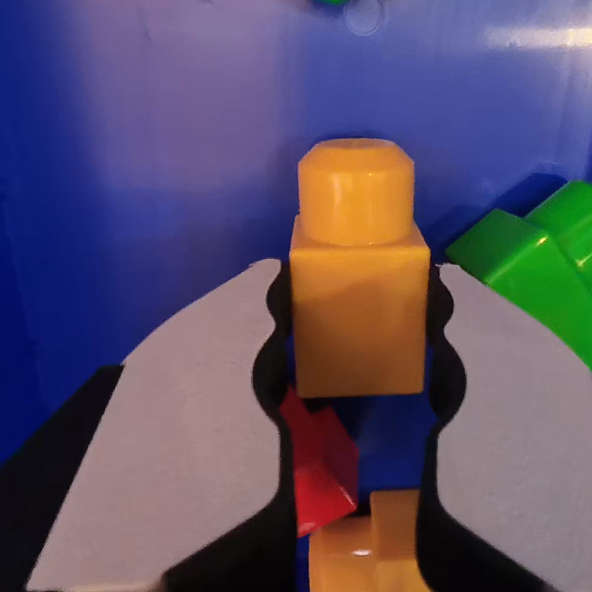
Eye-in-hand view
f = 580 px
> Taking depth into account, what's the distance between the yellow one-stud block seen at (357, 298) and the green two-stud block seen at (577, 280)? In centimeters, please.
5.3 centimeters.
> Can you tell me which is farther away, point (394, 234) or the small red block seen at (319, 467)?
The small red block seen at (319, 467).
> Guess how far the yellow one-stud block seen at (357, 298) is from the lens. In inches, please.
4.8 inches.
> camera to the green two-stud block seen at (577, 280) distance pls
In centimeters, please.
12.8 centimeters.
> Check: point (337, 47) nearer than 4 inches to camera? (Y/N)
N.
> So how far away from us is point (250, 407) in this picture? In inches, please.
3.4 inches.
